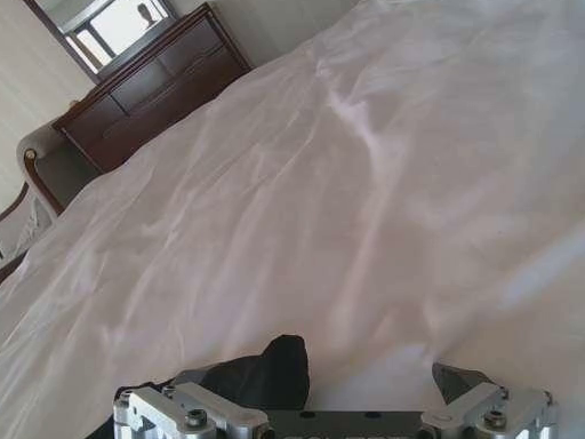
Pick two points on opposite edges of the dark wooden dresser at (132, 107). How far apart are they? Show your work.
Actual size ≈ 112.9 cm
Opposite edges: (79, 149), (228, 34)
Size in pixels = √((228 − 79)² + (149 − 34)²) = 188 px
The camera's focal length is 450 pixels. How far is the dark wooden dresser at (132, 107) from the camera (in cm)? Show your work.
Distance = focal length × actual size ÷ size in pixels = 450 × 112.9 ÷ 188 = 270.2 cm
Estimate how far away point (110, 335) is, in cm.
42.3
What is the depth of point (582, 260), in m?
0.189
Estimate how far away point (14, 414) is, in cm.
41.5
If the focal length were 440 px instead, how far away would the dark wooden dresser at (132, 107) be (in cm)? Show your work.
Distance = focal length × actual size ÷ size in pixels = 440 × 112.9 ÷ 188 = 264.2 cm
